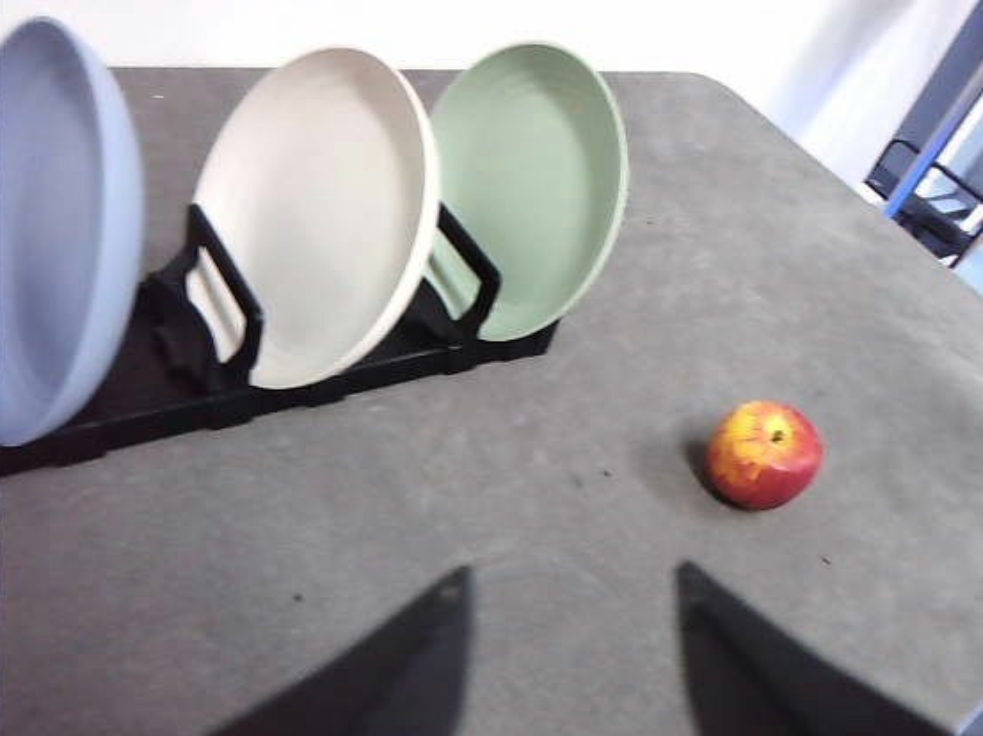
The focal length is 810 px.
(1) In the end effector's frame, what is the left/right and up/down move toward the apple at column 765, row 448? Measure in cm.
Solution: 12.5 centimetres right / 13.0 centimetres down
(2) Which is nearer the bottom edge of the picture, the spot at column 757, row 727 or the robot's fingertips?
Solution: the spot at column 757, row 727
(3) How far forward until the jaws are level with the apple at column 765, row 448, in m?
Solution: 0.392 metres
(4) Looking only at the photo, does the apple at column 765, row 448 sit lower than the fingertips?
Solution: no
